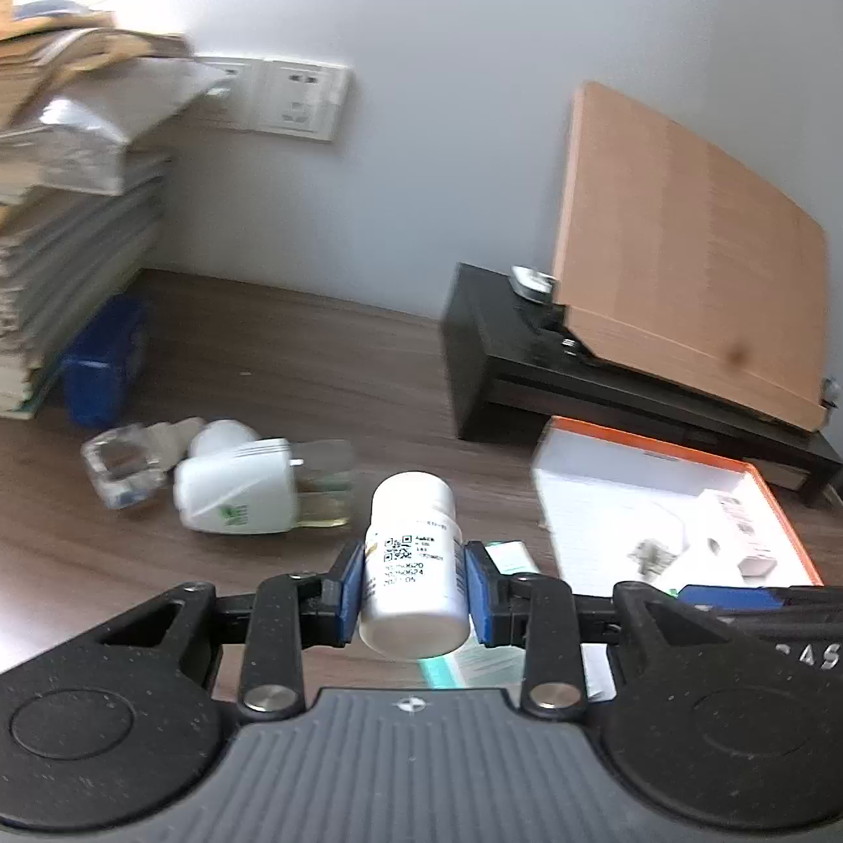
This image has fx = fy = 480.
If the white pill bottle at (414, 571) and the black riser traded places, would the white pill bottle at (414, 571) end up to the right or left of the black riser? right
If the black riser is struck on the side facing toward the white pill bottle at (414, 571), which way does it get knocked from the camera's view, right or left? right
